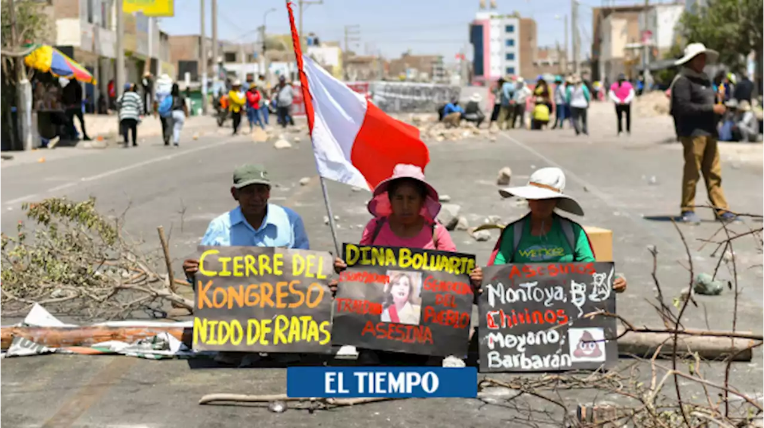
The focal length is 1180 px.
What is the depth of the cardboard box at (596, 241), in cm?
855.5
